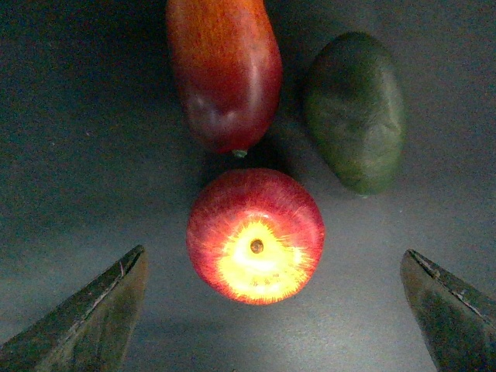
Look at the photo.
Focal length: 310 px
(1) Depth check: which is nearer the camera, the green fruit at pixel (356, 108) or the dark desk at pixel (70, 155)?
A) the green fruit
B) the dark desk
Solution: A
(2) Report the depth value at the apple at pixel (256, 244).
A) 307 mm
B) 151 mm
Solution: B
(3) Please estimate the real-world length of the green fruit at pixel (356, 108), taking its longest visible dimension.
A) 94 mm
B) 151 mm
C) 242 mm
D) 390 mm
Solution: A
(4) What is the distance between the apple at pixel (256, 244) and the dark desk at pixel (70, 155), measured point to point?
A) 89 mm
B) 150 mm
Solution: B
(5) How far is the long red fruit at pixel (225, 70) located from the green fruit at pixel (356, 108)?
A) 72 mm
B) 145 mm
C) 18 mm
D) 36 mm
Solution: A
